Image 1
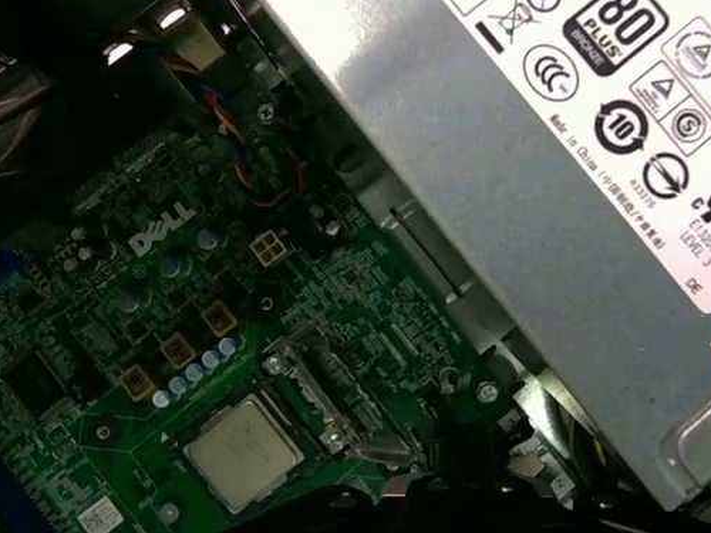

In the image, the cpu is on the left.
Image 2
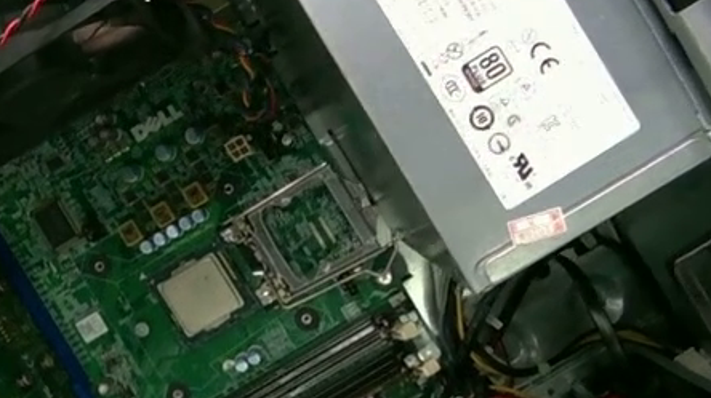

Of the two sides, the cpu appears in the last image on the left.
